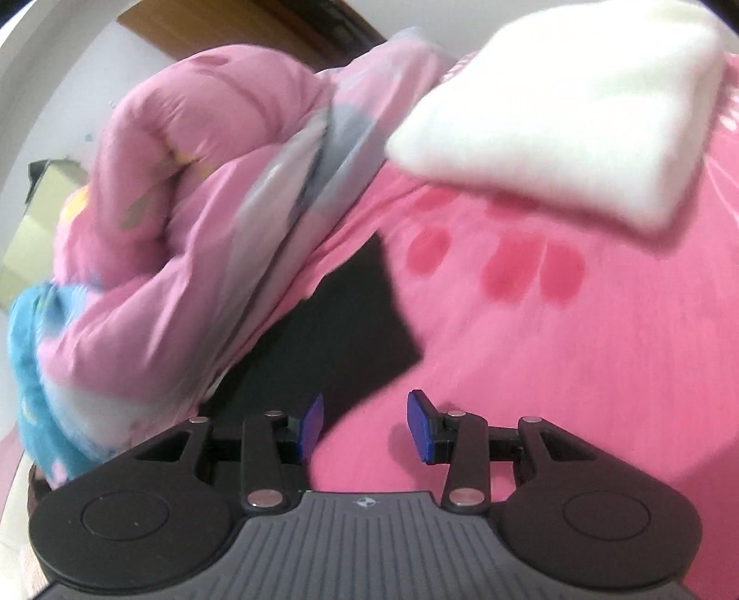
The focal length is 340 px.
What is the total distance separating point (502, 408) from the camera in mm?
139

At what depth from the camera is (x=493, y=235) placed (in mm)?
199

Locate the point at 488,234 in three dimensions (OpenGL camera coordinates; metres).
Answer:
(0.076, 0.051, -0.204)

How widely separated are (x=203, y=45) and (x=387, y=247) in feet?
7.06

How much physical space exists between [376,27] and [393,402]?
1735mm

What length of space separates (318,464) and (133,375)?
242 millimetres

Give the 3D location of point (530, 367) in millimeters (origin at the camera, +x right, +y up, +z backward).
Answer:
(72, -23, -139)

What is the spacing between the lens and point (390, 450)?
0.564 ft

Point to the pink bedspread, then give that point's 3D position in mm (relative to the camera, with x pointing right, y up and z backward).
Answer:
(578, 369), at (85, -22, -120)

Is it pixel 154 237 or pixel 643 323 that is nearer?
pixel 643 323

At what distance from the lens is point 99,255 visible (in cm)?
34.7

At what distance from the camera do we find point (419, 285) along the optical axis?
0.23 meters

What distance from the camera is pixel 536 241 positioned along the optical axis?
171 mm

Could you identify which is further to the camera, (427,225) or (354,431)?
(427,225)

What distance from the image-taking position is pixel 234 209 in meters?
0.31

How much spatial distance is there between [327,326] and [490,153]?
0.18m

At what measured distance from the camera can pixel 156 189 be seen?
35.1 centimetres

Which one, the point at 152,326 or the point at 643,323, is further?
the point at 152,326
